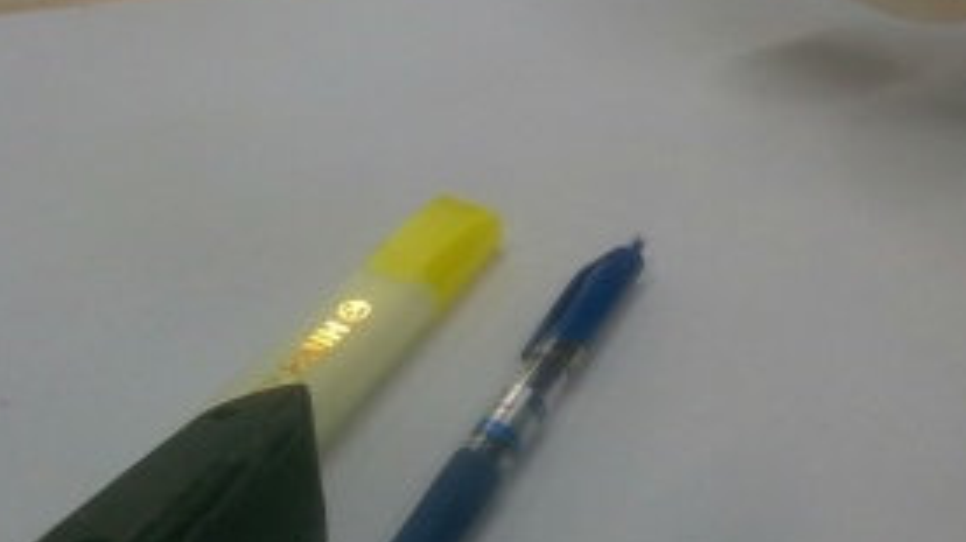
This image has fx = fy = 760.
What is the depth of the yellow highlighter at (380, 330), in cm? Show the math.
Physical span ≈ 2.3 cm
Endpoints: (340, 287), (402, 354)
Span in the image = √((402 - 340)² + (354 - 287)²) = 91 px
Distance = focal length × physical span / span in the image = 760 × 2.3 / 91 = 19.2 cm
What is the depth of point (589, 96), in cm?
30.5
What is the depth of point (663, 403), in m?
0.191
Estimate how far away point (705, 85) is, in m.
0.321
